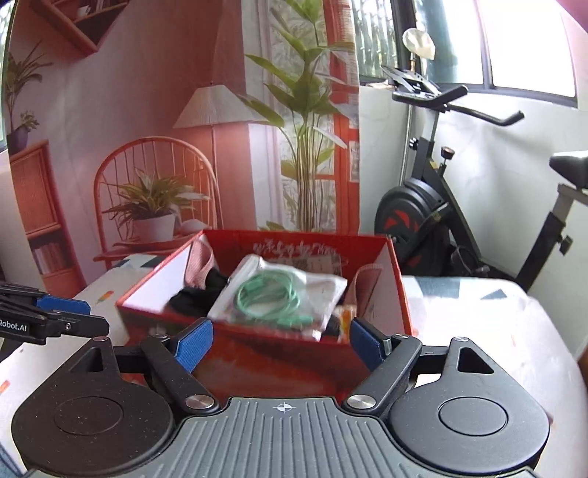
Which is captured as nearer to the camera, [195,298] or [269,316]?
[269,316]

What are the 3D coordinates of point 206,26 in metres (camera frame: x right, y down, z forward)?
(-0.223, -0.694, 0.585)

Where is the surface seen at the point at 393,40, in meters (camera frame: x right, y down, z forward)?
(0.686, -1.314, 1.172)

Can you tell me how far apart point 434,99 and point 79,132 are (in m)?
1.031

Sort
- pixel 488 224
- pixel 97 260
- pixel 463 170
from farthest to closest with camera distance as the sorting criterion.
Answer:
pixel 463 170 → pixel 488 224 → pixel 97 260

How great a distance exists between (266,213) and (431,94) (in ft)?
2.578

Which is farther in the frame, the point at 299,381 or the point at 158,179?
the point at 158,179

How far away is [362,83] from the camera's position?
115.1cm

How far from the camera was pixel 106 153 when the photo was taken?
26.38 inches

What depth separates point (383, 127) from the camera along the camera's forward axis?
1.209 m

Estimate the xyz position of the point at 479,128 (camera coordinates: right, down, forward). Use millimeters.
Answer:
(839, -543, 840)

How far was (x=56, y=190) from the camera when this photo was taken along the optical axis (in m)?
0.650

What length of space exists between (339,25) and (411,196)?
2.359 feet

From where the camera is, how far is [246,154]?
804 millimetres

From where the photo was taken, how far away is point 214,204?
0.848 metres

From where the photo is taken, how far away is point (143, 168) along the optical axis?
2.400 ft

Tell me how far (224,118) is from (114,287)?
22.17 inches

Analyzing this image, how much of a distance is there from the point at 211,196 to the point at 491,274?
94.3cm

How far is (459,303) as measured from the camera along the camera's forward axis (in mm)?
423

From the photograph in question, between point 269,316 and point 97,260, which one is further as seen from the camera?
point 97,260

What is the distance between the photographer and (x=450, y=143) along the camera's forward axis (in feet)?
3.361

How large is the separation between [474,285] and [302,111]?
69.8 cm

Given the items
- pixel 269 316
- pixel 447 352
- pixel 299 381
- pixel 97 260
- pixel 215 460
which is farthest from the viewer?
pixel 97 260
